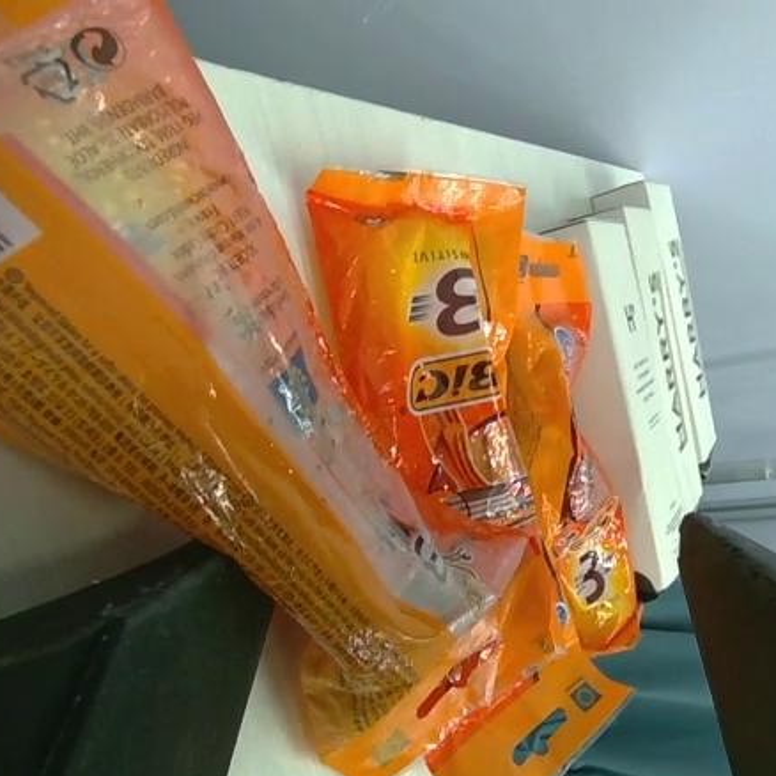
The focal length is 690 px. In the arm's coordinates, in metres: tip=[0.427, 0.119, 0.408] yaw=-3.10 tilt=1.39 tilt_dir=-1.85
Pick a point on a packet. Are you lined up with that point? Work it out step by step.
Packet: at (117, 323)
Where the gripper would land if it went straight down: (428, 526)
Gap right in the image: about -0.076 m
Gap up in the image: about 0.016 m
Image right, in the arm's axes = (cos(yaw), sin(yaw)) = (cos(-3.10), sin(-3.10)) = (-0.999, -0.042)
Image up, in the arm's axes = (-sin(yaw), cos(yaw)) = (0.042, -0.999)
Move = gap right * image right + gap up * image up = -0.076 * (-0.999, -0.042) + 0.016 * (0.042, -0.999) = (0.077, -0.013) m
Goal = tip + move = (0.427, 0.119) + (0.077, -0.013) = (0.504, 0.106) m
Length of the move = sqrt(0.077^2 + (-0.013)^2) = 0.078 m
Lined up (within 0.02 m)? 0.078 >= 0.02, so no
